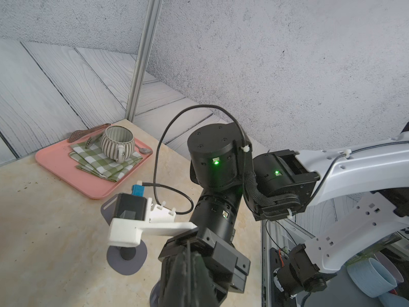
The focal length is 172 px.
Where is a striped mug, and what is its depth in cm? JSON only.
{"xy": [117, 143], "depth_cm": 49.7}
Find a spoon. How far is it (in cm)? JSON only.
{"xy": [144, 151], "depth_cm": 63.5}
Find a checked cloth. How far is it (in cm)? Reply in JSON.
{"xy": [102, 167], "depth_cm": 49.2}
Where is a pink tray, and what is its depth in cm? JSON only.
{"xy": [54, 159], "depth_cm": 45.6}
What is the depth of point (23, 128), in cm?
42.2
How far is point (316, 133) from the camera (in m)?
0.58
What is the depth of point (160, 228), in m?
0.17
